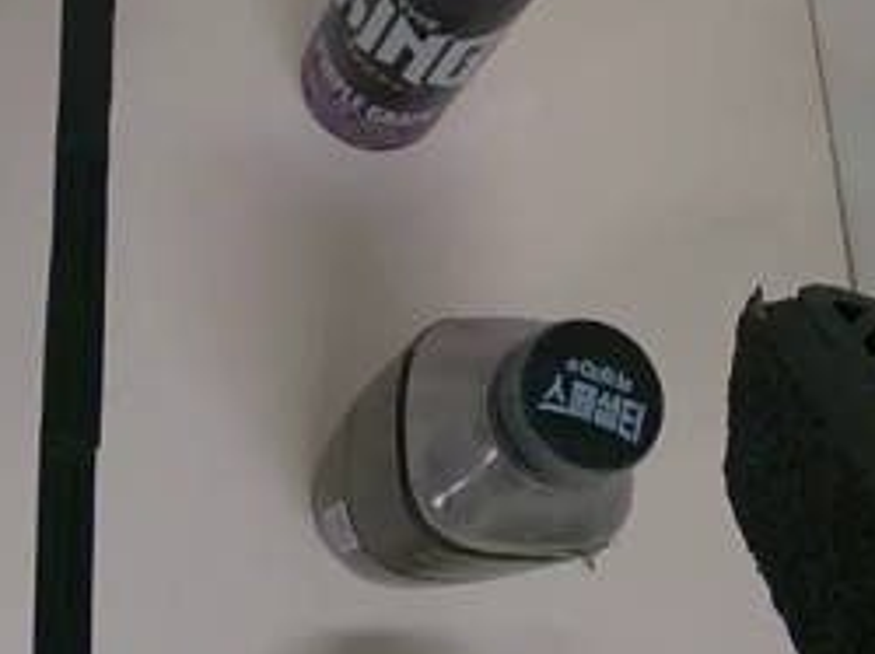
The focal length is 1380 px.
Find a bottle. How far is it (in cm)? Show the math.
Position in the image: (491, 445)
Edges: (488, 320), (488, 575)
Apparent span = 575 - 320 = 255 px
Real span ≈ 6.9 cm
Distance from the camera = focal length · real span / apparent span = 1380 · 6.9 / 255 = 37.3 cm
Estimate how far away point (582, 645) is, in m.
0.483
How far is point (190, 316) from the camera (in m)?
0.483
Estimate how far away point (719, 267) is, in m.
0.549
